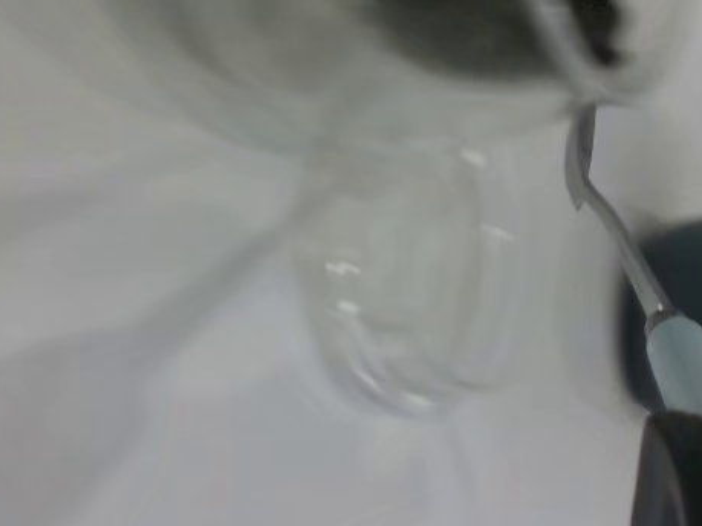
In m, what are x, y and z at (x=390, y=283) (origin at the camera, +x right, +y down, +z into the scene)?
(0.011, 0.006, 0.255)

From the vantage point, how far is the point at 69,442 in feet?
0.577

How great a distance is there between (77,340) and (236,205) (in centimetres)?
4.9

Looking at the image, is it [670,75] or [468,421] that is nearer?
[468,421]

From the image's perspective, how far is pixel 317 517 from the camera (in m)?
0.233

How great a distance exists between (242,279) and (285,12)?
63mm

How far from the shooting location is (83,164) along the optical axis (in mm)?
176

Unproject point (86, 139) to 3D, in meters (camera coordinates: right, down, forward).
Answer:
(-0.049, -0.023, 0.176)

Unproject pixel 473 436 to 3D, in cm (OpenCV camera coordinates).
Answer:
(3.8, 5.5, 29.2)

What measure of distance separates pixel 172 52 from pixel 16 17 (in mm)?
35

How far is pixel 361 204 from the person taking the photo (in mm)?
243

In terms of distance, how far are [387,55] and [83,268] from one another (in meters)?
0.109

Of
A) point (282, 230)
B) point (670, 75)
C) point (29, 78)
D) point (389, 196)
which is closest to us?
point (29, 78)

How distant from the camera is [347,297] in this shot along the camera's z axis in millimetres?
240

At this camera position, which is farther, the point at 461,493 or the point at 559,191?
the point at 559,191

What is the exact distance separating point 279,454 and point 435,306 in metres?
0.074

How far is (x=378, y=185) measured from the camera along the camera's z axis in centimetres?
24.9

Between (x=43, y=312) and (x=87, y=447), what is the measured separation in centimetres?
2.8

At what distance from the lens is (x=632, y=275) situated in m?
0.391

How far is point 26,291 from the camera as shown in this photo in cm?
16.8

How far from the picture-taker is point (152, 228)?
0.189 meters

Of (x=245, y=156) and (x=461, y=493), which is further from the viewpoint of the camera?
(x=461, y=493)

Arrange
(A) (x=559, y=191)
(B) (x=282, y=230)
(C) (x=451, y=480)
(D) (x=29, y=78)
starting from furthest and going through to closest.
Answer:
(A) (x=559, y=191), (C) (x=451, y=480), (B) (x=282, y=230), (D) (x=29, y=78)
